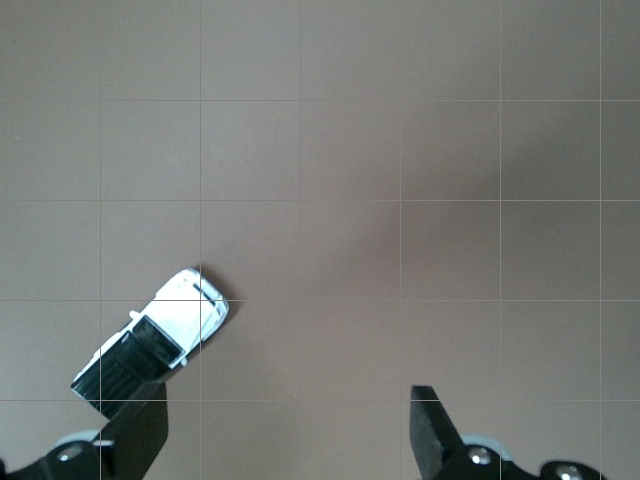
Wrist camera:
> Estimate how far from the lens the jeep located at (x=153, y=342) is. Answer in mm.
301
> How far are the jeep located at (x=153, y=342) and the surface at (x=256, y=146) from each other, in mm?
163
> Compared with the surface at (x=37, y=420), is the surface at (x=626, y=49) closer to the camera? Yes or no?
Yes
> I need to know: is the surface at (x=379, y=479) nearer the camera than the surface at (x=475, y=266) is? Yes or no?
No
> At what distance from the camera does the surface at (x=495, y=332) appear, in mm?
335
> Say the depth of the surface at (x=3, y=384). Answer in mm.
372
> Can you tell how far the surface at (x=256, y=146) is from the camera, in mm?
313
